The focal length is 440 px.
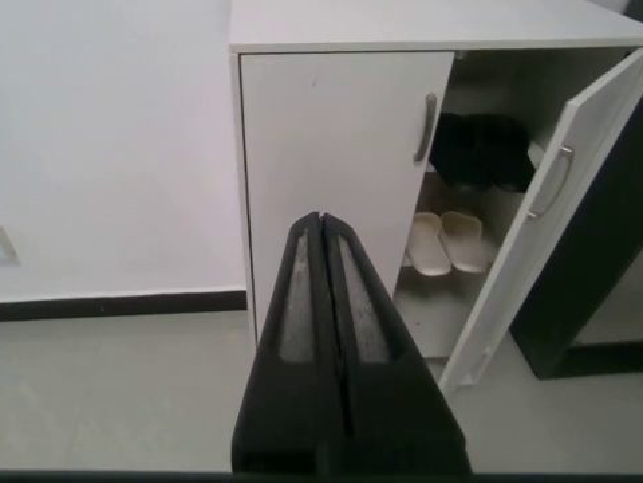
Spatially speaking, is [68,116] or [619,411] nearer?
[68,116]

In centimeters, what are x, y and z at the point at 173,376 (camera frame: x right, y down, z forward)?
(-34.4, 31.2, 99.5)

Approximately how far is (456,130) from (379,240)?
22.7 cm

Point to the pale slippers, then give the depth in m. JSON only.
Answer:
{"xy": [446, 242], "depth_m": 0.870}

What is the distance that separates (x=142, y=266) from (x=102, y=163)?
283mm

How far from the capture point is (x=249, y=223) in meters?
0.604

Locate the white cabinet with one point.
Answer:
(434, 20)

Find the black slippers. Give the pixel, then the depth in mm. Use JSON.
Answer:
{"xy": [481, 148], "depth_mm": 717}

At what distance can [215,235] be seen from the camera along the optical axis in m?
0.980

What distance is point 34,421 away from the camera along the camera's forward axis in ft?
2.943

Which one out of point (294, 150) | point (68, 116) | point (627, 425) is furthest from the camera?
point (627, 425)

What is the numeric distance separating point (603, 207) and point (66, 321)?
47.49 inches

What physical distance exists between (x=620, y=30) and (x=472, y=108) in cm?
33.1

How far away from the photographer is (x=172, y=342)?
1.054 m

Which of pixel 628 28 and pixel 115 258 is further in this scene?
pixel 115 258

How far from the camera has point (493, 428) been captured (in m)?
1.001

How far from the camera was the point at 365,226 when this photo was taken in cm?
65.8

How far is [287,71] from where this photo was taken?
0.483 metres

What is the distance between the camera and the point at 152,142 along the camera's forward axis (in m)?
0.809

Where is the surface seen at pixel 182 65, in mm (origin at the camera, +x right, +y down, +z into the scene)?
(-234, -296, 727)
